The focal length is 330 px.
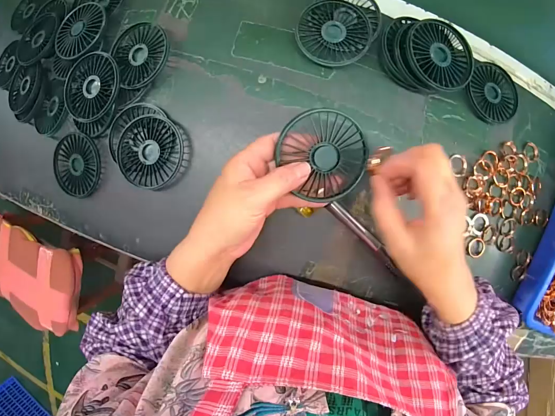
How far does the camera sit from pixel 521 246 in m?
0.375

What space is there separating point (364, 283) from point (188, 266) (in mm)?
222

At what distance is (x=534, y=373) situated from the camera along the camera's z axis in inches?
22.47

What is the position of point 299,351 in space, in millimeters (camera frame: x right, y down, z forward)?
(15, 111, 233)

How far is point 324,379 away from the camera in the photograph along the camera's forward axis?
20.8 centimetres

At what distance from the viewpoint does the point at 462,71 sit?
31.6cm

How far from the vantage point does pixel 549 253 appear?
335 mm

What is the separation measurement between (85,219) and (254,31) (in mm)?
338

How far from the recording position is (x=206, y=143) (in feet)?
1.255

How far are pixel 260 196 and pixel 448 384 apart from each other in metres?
0.240

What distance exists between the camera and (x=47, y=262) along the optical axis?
629mm

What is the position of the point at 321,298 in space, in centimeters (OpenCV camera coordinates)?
(4.4, 9.3, 31.9)

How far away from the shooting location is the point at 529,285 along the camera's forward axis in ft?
1.162

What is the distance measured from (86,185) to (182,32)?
0.780 ft

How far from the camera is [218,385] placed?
0.666 feet

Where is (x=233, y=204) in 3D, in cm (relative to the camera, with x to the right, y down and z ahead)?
(-3.7, -0.3, 27.1)

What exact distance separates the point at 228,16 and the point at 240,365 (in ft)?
1.285
